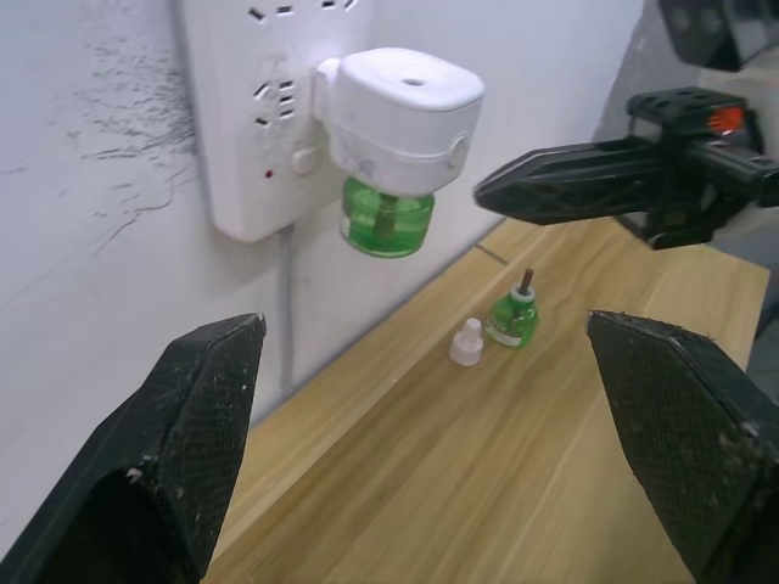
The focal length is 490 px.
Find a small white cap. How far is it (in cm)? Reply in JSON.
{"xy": [466, 342], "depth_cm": 41.2}
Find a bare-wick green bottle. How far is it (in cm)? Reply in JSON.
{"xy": [511, 316], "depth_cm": 43.1}
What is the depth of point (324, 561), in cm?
29.3
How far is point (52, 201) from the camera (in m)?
0.171
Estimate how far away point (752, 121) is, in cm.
20.1
